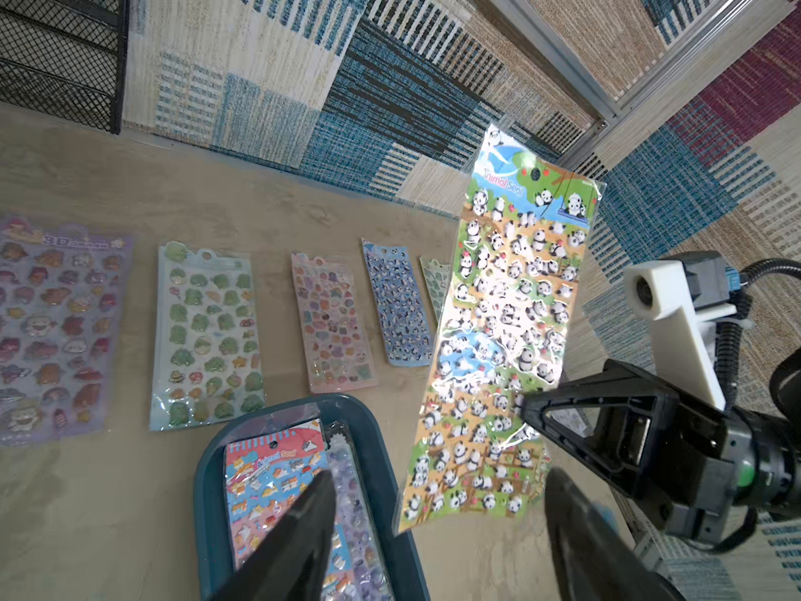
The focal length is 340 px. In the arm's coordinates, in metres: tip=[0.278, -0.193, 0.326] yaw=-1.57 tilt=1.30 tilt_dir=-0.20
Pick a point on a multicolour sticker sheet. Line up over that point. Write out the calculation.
Multicolour sticker sheet: at (480, 460)
Spot straight below the gripper: (220, 580)
Offset right in the picture: about 0.088 m
Offset up in the picture: about 0.045 m
Picture right, in the arm's axes = (cos(yaw), sin(yaw)) = (cos(-1.57), sin(-1.57)) = (0.001, -1.000)
Picture up, in the arm's axes = (-sin(yaw), cos(yaw)) = (1.000, 0.001)
Move = offset right * picture right + offset up * picture up = 0.088 * (0.001, -1.000) + 0.045 * (1.000, 0.001) = (0.045, -0.088) m
New position = tip + move = (0.278, -0.193) + (0.045, -0.088) = (0.323, -0.281) m
Distance to move = sqrt(0.045^2 + (-0.088)^2) = 0.099 m
Lined up before the move (within 0.02 m)? 0.099 >= 0.02, so no
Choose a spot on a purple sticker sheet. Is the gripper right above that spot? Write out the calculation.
Purple sticker sheet: at (53, 276)
Spot straight below the gripper: (220, 580)
Offset right in the picture: about -0.220 m
Offset up in the picture: about 0.190 m
Picture right, in the arm's axes = (cos(yaw), sin(yaw)) = (cos(-1.57), sin(-1.57)) = (0.001, -1.000)
Picture up, in the arm's axes = (-sin(yaw), cos(yaw)) = (1.000, 0.001)
Move = offset right * picture right + offset up * picture up = -0.220 * (0.001, -1.000) + 0.190 * (1.000, 0.001) = (0.190, 0.220) m
New position = tip + move = (0.278, -0.193) + (0.190, 0.220) = (0.468, 0.027) m
Distance to move = sqrt(0.190^2 + 0.220^2) = 0.291 m
Lined up (within 0.02 m)? 0.291 >= 0.02, so no
